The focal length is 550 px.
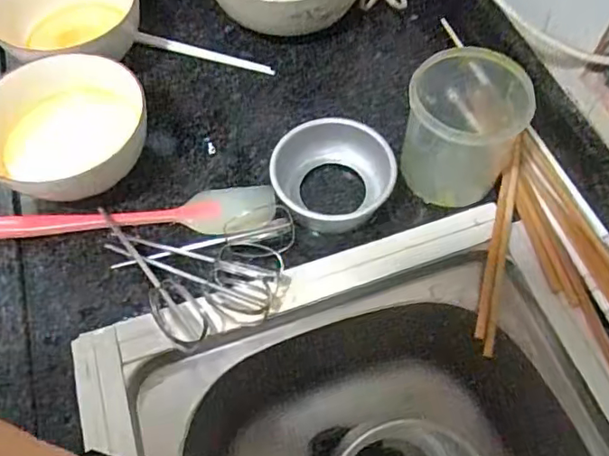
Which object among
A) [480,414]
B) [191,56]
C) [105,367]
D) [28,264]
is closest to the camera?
[105,367]

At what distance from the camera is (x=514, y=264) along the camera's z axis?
19.07 inches

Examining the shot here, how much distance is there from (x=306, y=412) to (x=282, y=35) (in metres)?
0.415

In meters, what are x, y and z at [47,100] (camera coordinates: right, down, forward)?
(-0.257, -0.128, 0.557)

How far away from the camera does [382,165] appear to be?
21.16 inches

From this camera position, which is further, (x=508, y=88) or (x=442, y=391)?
(x=442, y=391)

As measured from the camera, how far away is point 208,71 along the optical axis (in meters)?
0.627

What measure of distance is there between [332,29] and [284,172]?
21.5cm

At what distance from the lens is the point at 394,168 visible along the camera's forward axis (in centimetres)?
47.9

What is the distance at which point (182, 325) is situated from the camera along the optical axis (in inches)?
18.33

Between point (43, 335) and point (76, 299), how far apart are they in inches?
1.53

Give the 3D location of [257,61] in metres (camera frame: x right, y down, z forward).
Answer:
(-0.052, -0.187, 0.619)

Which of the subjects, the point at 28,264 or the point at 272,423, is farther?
the point at 272,423

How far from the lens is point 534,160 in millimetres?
510

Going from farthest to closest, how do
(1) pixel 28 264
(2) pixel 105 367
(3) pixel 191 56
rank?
(3) pixel 191 56
(1) pixel 28 264
(2) pixel 105 367

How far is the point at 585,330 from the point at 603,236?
9.1 cm

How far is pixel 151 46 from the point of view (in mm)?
639

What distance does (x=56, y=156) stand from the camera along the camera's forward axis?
607 mm

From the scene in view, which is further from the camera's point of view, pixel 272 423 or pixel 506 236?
pixel 272 423

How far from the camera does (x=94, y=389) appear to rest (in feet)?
1.455

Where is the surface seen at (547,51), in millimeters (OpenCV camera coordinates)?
(221, -161, 491)

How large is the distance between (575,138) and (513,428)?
0.962 ft

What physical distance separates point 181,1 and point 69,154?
0.240m
